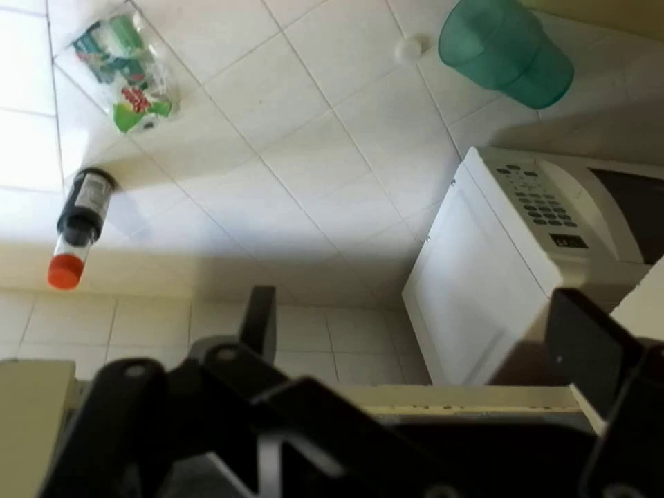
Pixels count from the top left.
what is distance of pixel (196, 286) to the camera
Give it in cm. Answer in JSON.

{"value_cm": 78.2}

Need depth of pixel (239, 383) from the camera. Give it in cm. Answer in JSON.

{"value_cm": 10.4}

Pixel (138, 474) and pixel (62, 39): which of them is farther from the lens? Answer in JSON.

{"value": "pixel (62, 39)"}

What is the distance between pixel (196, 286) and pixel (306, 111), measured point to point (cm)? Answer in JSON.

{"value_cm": 33.5}

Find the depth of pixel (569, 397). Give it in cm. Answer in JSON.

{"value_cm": 45.1}

